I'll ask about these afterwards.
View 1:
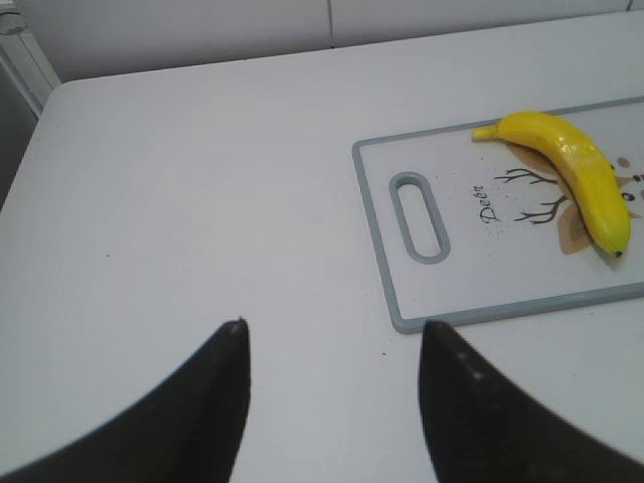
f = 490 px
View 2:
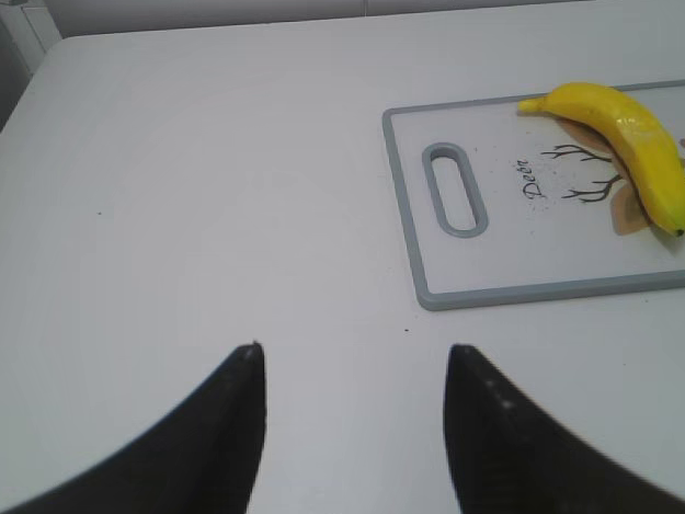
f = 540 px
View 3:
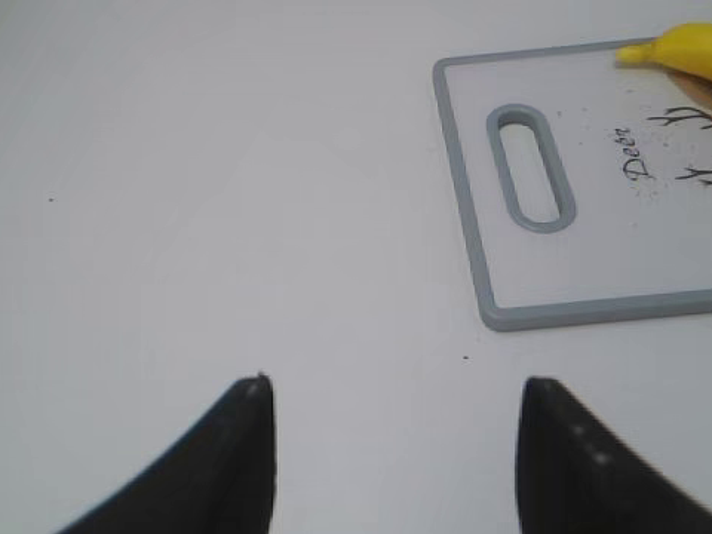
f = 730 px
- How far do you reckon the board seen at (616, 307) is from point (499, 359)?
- 6.8 cm.
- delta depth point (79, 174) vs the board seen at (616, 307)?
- 10.5 cm.
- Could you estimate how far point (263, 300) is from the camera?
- 41.1 cm.
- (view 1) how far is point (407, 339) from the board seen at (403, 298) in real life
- 3.5 cm.
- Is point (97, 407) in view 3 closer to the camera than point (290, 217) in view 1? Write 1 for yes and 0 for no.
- 1
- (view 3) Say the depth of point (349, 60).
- 53.4 cm.
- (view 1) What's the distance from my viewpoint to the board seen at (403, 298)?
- 41.9 cm.
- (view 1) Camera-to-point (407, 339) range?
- 40.4 cm.
